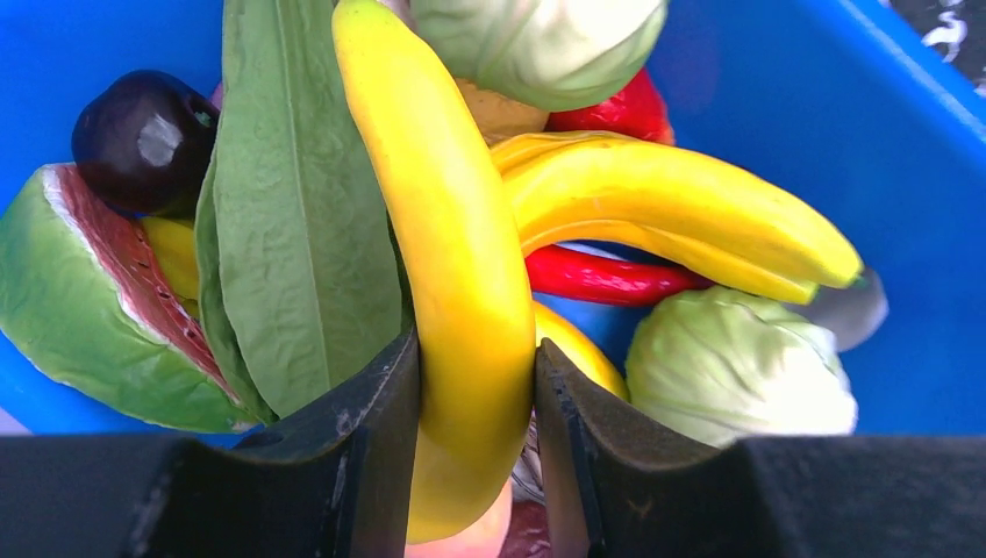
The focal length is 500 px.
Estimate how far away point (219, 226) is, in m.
0.182
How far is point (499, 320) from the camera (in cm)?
12.2
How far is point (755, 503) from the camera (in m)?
0.032
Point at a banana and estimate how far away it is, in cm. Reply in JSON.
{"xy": [443, 191], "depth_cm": 11.7}
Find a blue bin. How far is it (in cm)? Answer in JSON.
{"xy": [813, 95], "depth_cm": 19.9}
